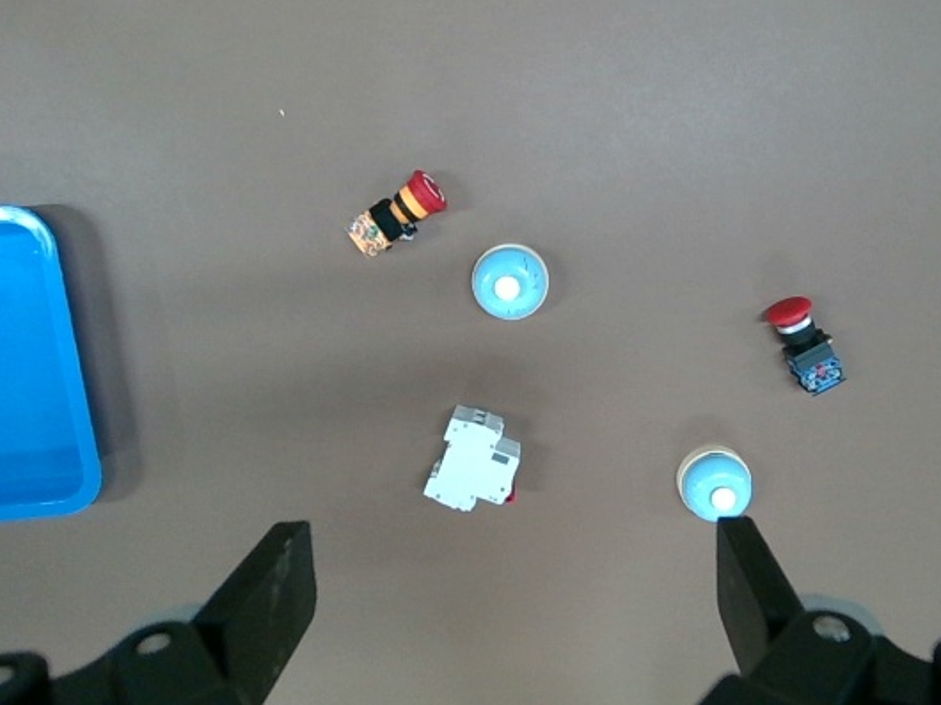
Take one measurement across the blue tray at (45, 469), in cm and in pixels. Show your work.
True span ≈ 24.8 cm
Edge pixels: (44, 226), (44, 515)
Apparent span = 515 - 226 = 289 px
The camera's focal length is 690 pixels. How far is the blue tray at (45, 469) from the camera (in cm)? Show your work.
Distance from the camera = focal length · true span / apparent span = 690 · 24.8 / 289 = 59.2 cm
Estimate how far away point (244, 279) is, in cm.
58.2
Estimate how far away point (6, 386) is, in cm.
58.9
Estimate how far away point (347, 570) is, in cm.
62.5
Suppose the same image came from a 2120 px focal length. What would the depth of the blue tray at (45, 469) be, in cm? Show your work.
Distance from the camera = focal length · true span / apparent span = 2120 · 24.8 / 289 = 181.9 cm
